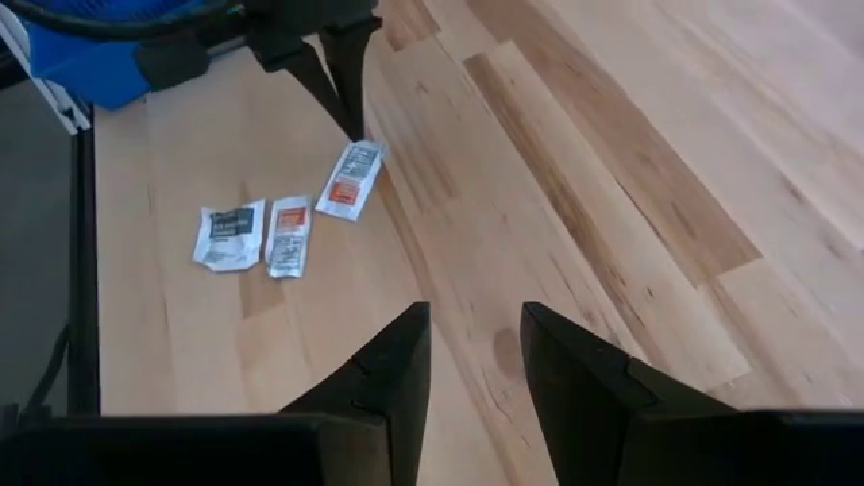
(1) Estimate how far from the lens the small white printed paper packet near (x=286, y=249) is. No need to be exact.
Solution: Somewhere near 0.30 m.
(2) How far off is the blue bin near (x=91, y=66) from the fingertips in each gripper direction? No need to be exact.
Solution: Looks like 0.29 m left, 0.07 m up and 0.29 m forward.
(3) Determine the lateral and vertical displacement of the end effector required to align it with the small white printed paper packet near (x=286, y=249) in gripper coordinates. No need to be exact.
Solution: In the end effector's frame, pointing the fingers straight at the small white printed paper packet near (x=286, y=249) calls for a shift of 0.11 m left and 0.05 m down.
